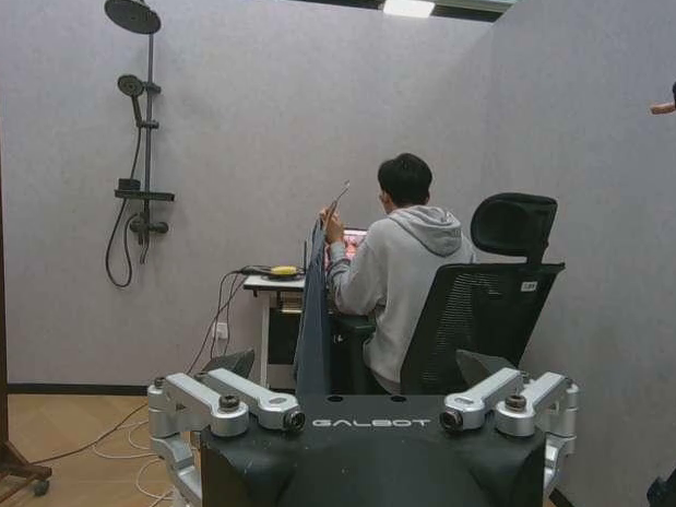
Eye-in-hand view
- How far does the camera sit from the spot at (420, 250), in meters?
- From the lens, the spot at (420, 250) is about 1.39 metres away.
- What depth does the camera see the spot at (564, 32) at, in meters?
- Measured from the camera, the spot at (564, 32) is 1.75 metres away.
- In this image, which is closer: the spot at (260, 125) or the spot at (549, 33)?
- When the spot at (260, 125) and the spot at (549, 33) are compared by distance to the camera, the closer is the spot at (549, 33).
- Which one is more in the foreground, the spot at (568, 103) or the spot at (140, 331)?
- Of the spot at (568, 103) and the spot at (140, 331), nearest the camera position is the spot at (568, 103).
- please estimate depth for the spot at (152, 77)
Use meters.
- The z-distance from the camera to the spot at (152, 77) is 2.19 metres.
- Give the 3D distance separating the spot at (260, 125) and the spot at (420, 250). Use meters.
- The spot at (260, 125) and the spot at (420, 250) sit about 1.33 metres from each other.
